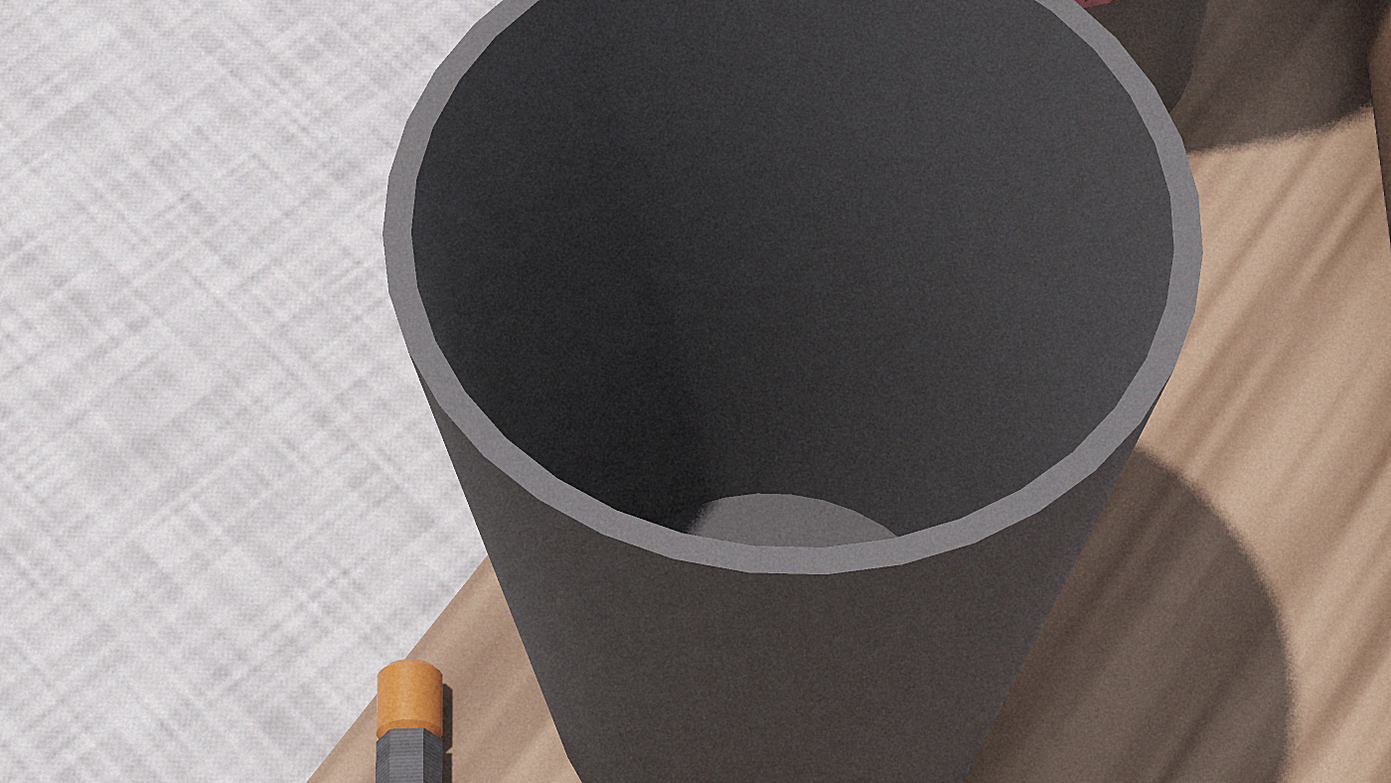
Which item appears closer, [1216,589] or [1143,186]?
[1143,186]

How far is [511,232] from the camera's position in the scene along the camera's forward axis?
33.2cm

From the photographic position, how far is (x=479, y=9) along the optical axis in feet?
1.495

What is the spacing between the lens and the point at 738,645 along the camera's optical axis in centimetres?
29.4

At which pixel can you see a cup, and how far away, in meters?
(788, 357), 0.378 meters

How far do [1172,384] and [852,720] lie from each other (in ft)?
0.388

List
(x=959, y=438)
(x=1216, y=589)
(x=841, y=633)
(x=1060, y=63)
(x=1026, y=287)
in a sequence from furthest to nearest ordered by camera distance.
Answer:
1. (x=1216, y=589)
2. (x=959, y=438)
3. (x=1026, y=287)
4. (x=1060, y=63)
5. (x=841, y=633)

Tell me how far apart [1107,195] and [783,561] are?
0.222 ft

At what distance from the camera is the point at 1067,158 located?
32.3 cm

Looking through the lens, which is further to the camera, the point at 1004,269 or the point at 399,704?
the point at 399,704

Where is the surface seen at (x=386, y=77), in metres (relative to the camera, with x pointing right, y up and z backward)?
(-0.049, 0.050, -0.449)

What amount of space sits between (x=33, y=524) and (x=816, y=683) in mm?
149

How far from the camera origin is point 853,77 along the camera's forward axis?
33.6 cm

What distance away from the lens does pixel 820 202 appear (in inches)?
13.94

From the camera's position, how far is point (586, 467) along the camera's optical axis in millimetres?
376

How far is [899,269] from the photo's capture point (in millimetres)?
359

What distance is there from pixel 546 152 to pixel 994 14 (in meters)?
0.054

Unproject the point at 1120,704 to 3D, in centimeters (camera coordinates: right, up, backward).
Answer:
(5.8, -4.3, -38.9)
